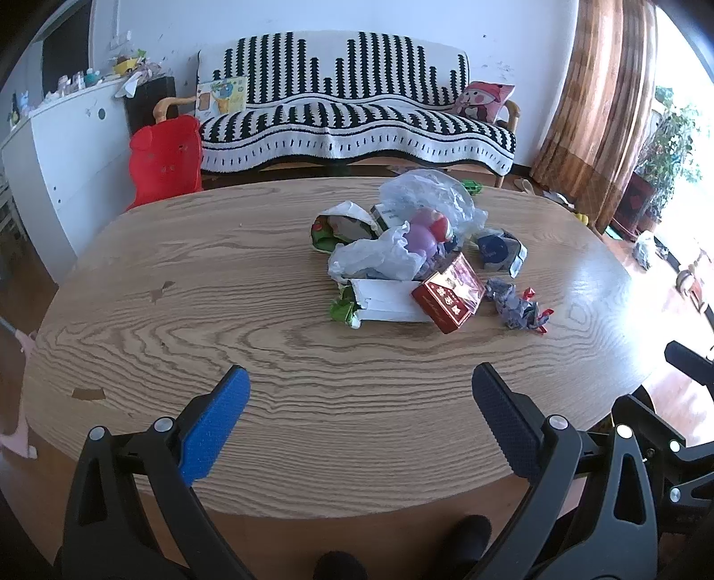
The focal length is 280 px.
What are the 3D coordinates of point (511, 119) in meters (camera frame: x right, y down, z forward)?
(0.762, -0.846, 1.015)

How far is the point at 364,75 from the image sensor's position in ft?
3.812

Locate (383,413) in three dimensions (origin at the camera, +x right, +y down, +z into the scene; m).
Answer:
(0.021, 0.105, 0.213)

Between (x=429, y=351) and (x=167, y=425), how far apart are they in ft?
0.775

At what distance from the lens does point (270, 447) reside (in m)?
0.185

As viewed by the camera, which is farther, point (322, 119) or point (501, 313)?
point (322, 119)

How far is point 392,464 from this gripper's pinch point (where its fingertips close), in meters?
0.118

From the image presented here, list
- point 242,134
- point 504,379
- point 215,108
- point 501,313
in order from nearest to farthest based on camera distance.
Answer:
1. point 504,379
2. point 501,313
3. point 242,134
4. point 215,108

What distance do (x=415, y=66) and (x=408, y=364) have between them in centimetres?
165.3

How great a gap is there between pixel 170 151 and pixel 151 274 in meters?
0.759

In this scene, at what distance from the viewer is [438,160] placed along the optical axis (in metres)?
1.031

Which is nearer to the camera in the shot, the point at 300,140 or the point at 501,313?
the point at 501,313

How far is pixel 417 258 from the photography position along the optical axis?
261 mm

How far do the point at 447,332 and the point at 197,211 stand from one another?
1.485 feet

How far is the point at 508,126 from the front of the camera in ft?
3.426

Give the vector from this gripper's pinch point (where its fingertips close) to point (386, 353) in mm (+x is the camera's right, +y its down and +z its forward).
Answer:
(27, 26, 124)

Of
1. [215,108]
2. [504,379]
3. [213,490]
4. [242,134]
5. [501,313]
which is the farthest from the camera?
[215,108]

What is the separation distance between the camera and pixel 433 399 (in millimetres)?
223

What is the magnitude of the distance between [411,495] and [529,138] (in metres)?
2.539

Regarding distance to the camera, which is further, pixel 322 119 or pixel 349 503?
pixel 322 119

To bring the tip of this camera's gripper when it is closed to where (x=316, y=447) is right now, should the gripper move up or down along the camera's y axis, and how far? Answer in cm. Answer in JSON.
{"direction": "down", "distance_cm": 9.0}

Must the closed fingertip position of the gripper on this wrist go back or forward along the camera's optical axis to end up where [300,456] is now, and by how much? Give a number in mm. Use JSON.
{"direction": "forward", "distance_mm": 52}

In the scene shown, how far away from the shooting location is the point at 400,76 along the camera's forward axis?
1.190 meters

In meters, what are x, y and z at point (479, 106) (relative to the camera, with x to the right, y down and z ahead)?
(0.598, -0.902, 1.032)

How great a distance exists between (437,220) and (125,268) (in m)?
0.451

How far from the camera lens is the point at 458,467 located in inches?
7.06

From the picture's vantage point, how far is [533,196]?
0.570 meters
